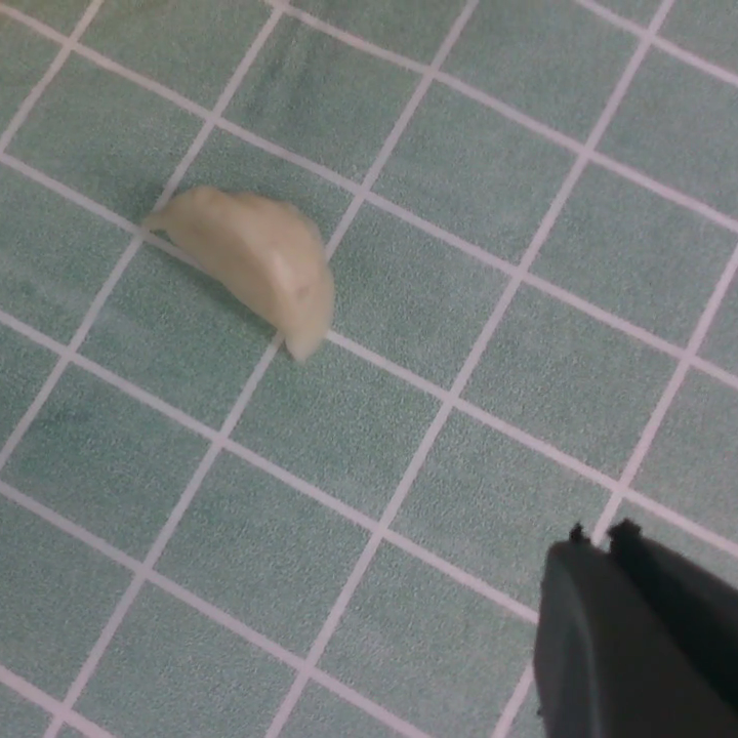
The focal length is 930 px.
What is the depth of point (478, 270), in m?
0.255
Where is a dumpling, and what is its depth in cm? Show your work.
Location: (245, 234)
Edges: (188, 189), (332, 316)
Span in pixels = √((332 − 188)² + (316 − 189)²) = 192 px
Physical span ≈ 5.0 cm
Depth = focal length × physical span / span in pixels = 930 × 5.0 / 192 = 24.2 cm
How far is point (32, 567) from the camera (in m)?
0.243
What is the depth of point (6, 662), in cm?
23.9
